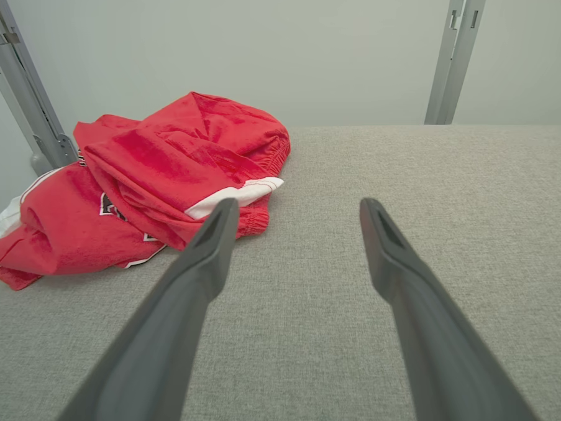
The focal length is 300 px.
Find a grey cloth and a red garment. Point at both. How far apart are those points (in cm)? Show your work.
Grey cloth: at (536, 209), depth ≈ 28.4 cm
Red garment: at (111, 209), depth ≈ 25.5 cm
Gap in the image plane ≈ 38.8 cm
Depth gap = 28.4 − 25.5 = 2.9 cm
Distance = √(gap in the image plane² + depth gap²) = √(38.8² + 2.9²) = 38.9 cm
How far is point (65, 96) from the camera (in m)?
0.76
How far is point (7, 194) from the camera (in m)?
0.62
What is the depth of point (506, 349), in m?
0.19
